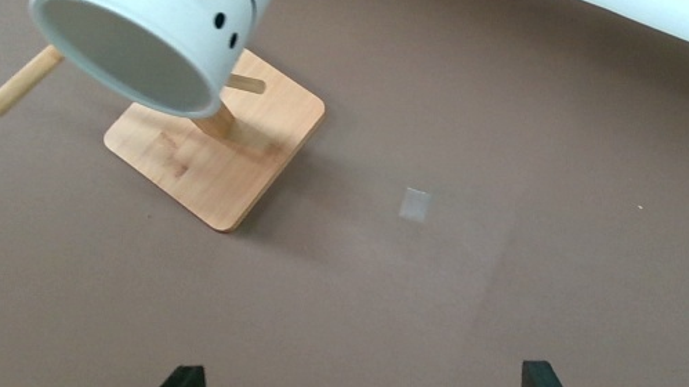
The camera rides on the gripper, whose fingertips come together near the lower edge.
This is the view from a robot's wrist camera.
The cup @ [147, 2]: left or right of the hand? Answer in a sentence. Measured against the claw, the cup @ [147, 2] lies left.
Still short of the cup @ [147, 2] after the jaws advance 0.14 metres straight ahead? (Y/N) N
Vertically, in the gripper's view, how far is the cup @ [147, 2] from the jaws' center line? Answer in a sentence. In the end effector frame, the vertical misalignment between the approach axis and the cup @ [147, 2] is 0.131 metres up.
